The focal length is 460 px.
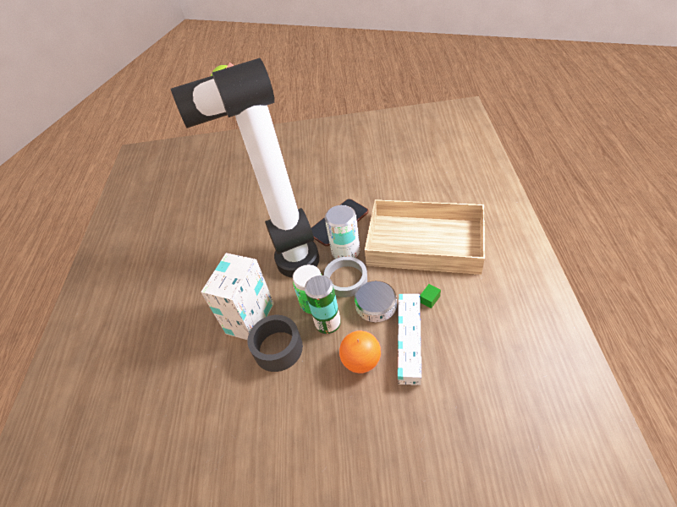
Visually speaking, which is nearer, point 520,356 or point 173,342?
point 520,356

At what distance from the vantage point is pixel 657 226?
217.7 centimetres

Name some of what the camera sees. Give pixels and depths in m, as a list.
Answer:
- block [430,296]: 0.924 m
- box [409,340]: 0.856 m
- can [343,231]: 0.960 m

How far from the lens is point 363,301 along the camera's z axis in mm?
922

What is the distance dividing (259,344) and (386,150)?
665 mm

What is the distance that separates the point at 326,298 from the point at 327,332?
113mm

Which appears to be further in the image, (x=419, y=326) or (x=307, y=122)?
(x=307, y=122)

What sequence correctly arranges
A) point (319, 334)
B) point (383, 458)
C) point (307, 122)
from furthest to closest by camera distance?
point (307, 122) > point (319, 334) > point (383, 458)

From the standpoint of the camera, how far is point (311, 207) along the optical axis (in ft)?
3.84

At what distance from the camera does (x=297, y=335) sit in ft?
2.87

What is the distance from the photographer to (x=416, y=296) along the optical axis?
0.92 meters

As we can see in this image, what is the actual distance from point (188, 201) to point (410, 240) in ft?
2.02

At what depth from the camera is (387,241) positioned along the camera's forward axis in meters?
1.06

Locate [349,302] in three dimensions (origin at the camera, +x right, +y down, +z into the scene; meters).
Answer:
(0.022, 0.103, 0.968)

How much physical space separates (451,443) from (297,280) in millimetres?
400

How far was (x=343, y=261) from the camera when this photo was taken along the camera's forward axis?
1.02 m

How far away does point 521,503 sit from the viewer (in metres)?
0.69

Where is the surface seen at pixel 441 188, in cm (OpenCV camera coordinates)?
(26.1, -16.6, 115.9)
